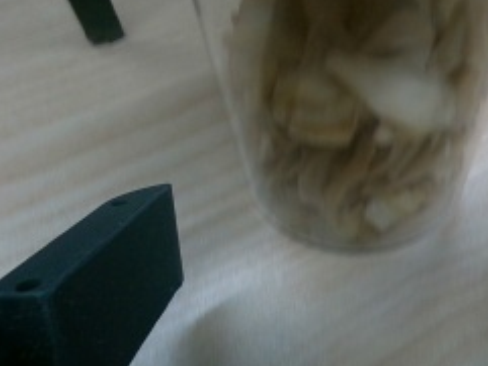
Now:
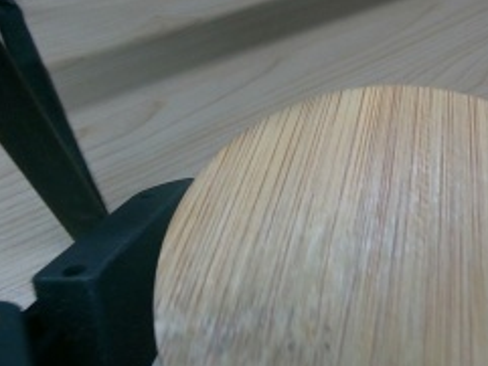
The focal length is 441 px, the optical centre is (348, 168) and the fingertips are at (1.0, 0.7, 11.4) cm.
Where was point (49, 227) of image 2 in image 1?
[64, 33]
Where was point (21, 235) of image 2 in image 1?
[37, 39]
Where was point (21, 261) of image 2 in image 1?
[37, 57]
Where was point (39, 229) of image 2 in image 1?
[54, 35]
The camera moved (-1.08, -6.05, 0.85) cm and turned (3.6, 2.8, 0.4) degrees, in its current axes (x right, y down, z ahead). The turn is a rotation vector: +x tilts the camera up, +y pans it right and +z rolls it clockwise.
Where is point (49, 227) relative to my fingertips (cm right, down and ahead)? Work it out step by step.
In image 1: (64, 33)
Lens distortion: small
Without the rotation = (64, 33) rotated by (-3.6, -2.8, -0.4) degrees = (37, 61)
Disparity in y = 61 - 227 = -166 px
Pixels from centre = 61 - 168 = -107 px
Depth = (focal length · move down - pixels from centre · move ahead) / disparity = (441 · (-6.05) - (-107) · 0.85) / (-166) = (-2668.05 - (-90.95)) / (-166) = -2577.1 / (-166) = 15.5 cm
Right of the camera = (x - centre x) · depth / focal length = (49 - 348) · 15.5 / 441 = -10.5 cm
Down from the camera = (y - centre y) · depth / focal length = (227 - 168) · 15.5 / 441 = 2.1 cm
Offset = (right, down, depth) - fingertips = (-10.5, 2.1, 15.5) - (1.0, 0.7, 11.4) = (-11.5, 1.4, 4.1) cm
Would the fingertips close on that exact spot? no
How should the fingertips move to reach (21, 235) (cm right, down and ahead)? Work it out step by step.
In image 1: (37, 39)
Lens distortion: small
Without the rotation = (37, 39) rotated by (-3.6, -2.8, -0.4) degrees = (8, 67)
Disparity in y = 67 - 235 = -168 px
Pixels from centre = 67 - 168 = -101 px
Depth = (focal length · move down - pixels from centre · move ahead) / disparity = (441 · (-6.05) - (-101) · 0.85) / (-168) = (-2668.05 - (-85.85)) / (-168) = -2582.2 / (-168) = 15.4 cm
Right of the camera ≈ -11.6 cm
Down from the camera ≈ 2.4 cm
Offset = (right, down, depth) - fingertips = (-11.6, 2.4, 15.4) - (1.0, 0.7, 11.4) = (-12.6, 1.7, 4.0) cm
Would the fingertips close on that exact spot? no
